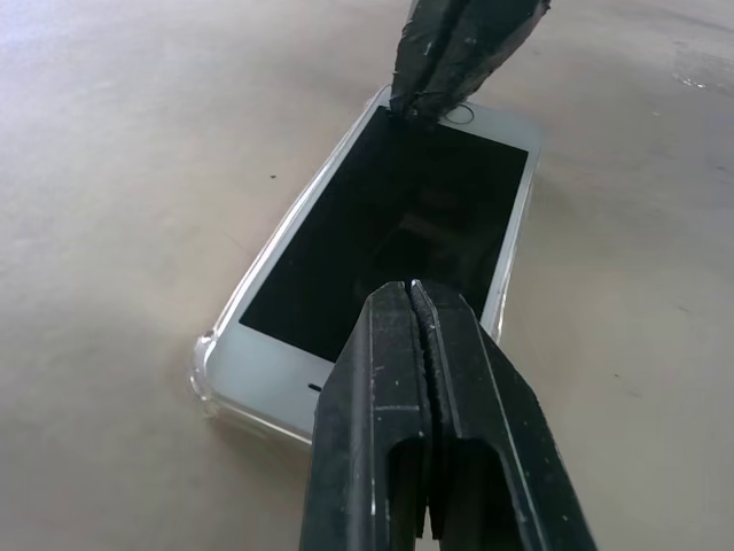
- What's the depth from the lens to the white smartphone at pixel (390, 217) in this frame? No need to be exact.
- 126 mm
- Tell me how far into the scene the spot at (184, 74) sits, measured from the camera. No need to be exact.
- 160 mm
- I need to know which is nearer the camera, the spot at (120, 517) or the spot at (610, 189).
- The spot at (120, 517)
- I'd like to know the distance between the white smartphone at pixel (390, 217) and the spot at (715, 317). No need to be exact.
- 94 mm
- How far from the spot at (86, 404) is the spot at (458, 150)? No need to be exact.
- 120 mm
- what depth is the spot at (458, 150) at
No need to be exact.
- 142 mm
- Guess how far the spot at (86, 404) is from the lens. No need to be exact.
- 94 mm
